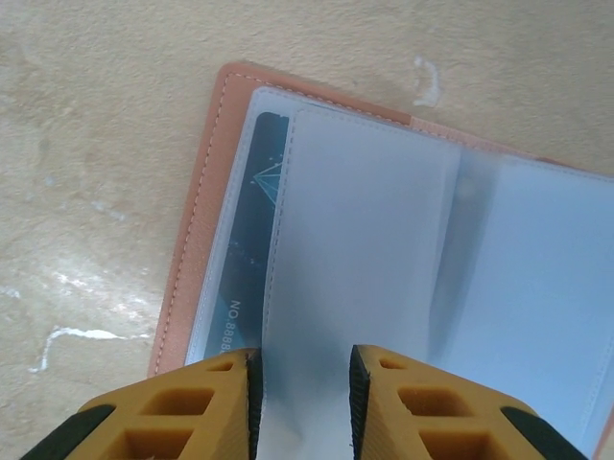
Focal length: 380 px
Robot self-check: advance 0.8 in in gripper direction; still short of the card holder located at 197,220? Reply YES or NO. YES
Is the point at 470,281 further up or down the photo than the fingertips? up
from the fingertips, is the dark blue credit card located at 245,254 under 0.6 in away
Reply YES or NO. NO
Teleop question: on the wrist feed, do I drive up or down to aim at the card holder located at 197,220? up
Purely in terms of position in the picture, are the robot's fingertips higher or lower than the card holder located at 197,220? lower
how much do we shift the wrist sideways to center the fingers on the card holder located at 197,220 1.4 in left
